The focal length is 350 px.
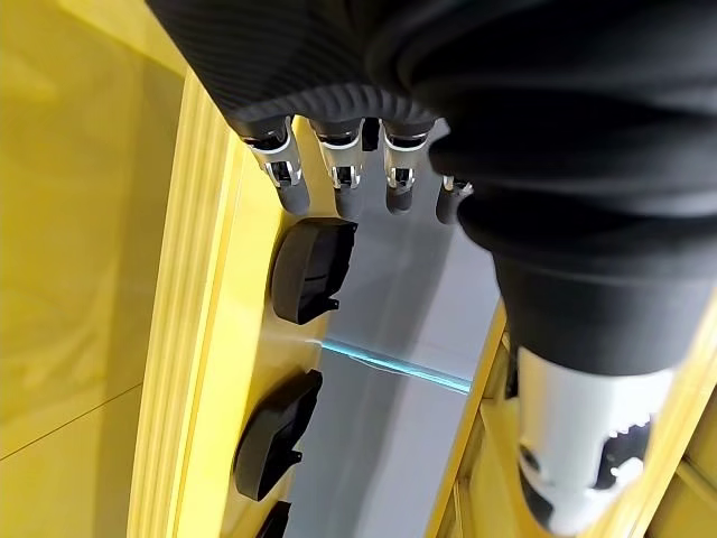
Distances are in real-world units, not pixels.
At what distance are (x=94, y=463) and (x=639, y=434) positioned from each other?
0.753 metres

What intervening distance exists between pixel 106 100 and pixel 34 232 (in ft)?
0.628

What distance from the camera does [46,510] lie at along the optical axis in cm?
49.5

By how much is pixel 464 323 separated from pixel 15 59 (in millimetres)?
898

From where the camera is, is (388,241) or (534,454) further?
(388,241)

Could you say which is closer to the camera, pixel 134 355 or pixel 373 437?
pixel 134 355

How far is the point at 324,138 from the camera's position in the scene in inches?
5.64

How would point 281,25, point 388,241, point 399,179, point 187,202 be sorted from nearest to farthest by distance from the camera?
point 281,25
point 399,179
point 187,202
point 388,241

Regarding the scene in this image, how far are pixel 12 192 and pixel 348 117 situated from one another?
1.516 feet

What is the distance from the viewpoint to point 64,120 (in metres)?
0.405

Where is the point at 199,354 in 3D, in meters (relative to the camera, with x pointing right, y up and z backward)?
(-0.121, -0.048, -0.256)

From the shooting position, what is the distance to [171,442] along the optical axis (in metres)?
0.269

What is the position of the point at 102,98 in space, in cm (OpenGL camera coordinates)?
(-33.5, 24.3, -44.5)

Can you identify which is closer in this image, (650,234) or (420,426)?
(650,234)

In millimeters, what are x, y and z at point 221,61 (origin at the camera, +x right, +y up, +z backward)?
(-32, 51, -79)

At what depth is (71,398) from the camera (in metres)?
0.497

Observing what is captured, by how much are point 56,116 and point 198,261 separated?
0.337 m

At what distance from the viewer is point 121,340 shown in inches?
22.23

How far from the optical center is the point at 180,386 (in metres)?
0.259

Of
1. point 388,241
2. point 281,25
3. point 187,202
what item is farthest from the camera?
point 388,241

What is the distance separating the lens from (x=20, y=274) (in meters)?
0.392

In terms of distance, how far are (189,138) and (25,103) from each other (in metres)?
0.300

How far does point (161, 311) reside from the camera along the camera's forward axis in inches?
9.88
